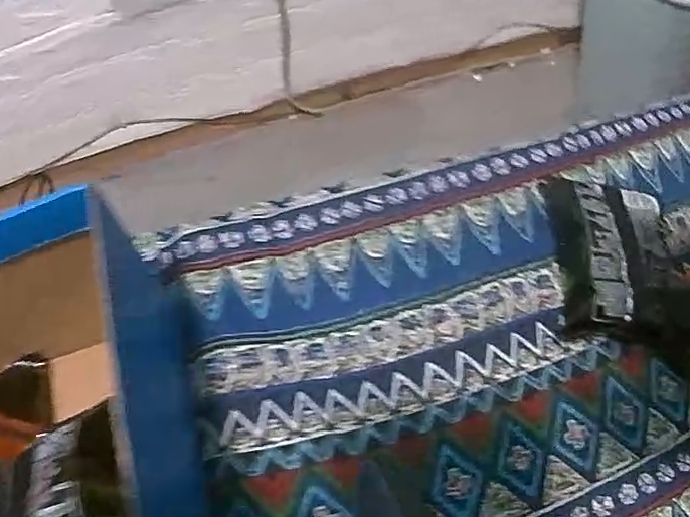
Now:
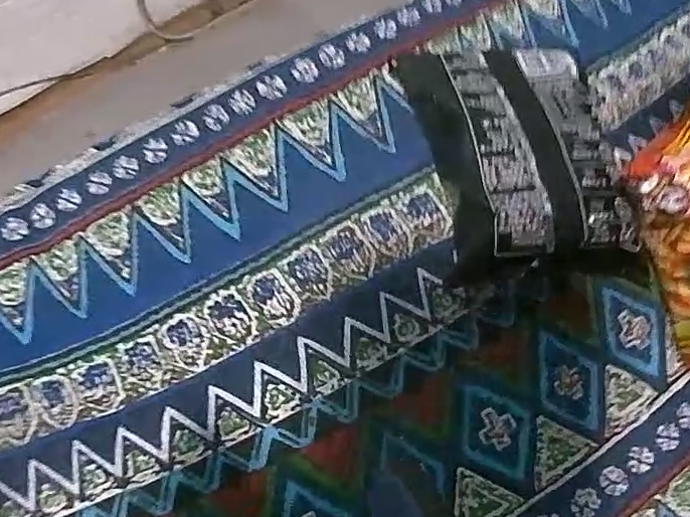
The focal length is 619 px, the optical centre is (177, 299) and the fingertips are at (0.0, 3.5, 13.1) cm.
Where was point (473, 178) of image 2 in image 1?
[585, 267]
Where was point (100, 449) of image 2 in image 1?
[316, 400]
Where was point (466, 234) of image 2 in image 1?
[575, 304]
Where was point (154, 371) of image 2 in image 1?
[358, 355]
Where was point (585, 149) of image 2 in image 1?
[657, 263]
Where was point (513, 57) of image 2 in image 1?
[619, 193]
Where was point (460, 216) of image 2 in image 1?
[571, 292]
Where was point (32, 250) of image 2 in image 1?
[274, 252]
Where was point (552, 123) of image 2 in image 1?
[639, 242]
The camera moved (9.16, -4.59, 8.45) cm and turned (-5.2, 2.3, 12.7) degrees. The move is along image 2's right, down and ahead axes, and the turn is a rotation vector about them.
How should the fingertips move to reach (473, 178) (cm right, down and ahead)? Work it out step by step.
Same point in image 1: (585, 267)
Lens distortion: too large to triangulate
Depth by eye ≈ 19.8 cm
Right of the camera ≈ 10.4 cm
Down from the camera ≈ -4.3 cm
Offset = (right, down, depth) − fingertips = (10.4, -4.3, 19.8) − (0.0, 3.5, 13.1) = (10.4, -7.8, 6.7) cm
Is that point where the fingertips would close? no
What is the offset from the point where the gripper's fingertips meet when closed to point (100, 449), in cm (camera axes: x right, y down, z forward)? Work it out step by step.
Same point in image 1: (316, 400)
Lens distortion: small
With the camera's turn undone = (316, 400) rotated by (5.2, -2.3, -12.7) degrees = (302, 313)
Shift in x = 302 − 100 = 202 px
Pixels from centre = 302 − 177 = 125 px
Depth = (focal length × move right − pixels from centre × move ahead) ÷ shift = (619 × 9.16 − 125 × 8.45) ÷ 202 = (5670.04 − 1056.25) ÷ 202 = 4613.79 ÷ 202 = 22.8 cm
Right of the camera ≈ -2.9 cm
Down from the camera ≈ 5.7 cm
Offset = (right, down, depth) − fingertips = (-2.9, 5.7, 22.8) − (0.0, 3.5, 13.1) = (-2.9, 2.2, 9.7) cm
Is that point where the fingertips would close? no
